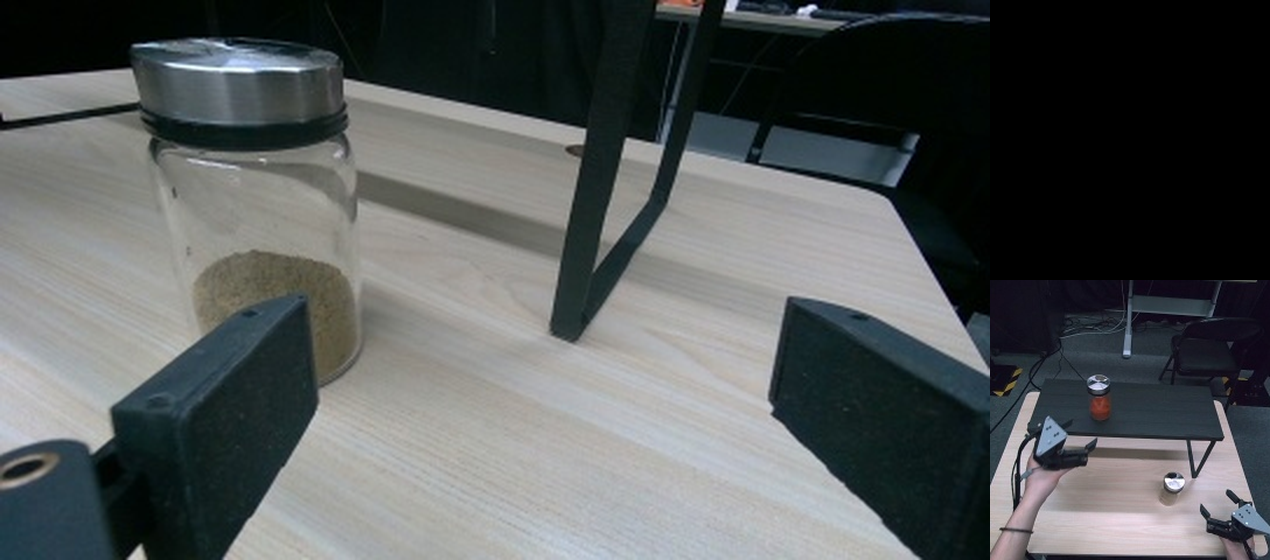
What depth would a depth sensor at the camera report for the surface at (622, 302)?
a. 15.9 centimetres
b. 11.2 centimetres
a

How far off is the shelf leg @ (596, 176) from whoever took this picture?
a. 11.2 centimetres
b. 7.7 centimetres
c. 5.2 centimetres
a

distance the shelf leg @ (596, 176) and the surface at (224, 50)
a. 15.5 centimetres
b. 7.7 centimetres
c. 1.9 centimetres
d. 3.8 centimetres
b

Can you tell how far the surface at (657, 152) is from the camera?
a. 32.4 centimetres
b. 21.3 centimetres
a

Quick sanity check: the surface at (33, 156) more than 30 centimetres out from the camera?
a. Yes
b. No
b

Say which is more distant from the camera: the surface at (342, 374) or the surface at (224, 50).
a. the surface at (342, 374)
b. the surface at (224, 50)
a

